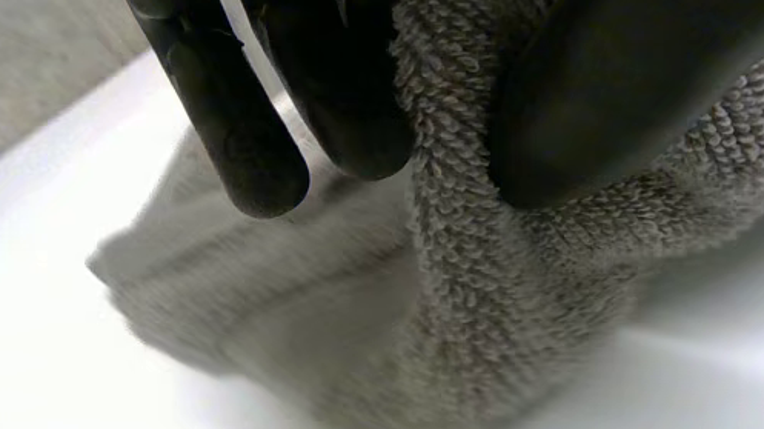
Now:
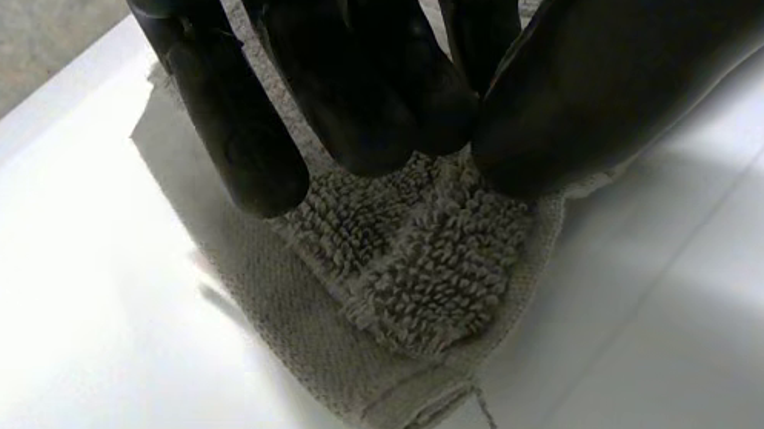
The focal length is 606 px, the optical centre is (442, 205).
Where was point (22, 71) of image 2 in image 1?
out of view
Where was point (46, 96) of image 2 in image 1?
out of view
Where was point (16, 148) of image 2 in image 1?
out of view
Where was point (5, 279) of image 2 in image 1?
out of view
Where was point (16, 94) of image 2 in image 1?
out of view
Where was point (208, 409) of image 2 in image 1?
out of view
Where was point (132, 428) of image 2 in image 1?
out of view
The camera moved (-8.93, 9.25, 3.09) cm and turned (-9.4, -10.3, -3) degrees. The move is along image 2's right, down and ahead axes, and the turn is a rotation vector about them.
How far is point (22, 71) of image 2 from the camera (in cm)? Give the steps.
In image 1: out of view, so can't triangulate
Depth ≈ 48.4 cm
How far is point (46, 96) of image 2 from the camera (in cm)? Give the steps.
In image 1: out of view, so can't triangulate
Depth ≈ 45.6 cm
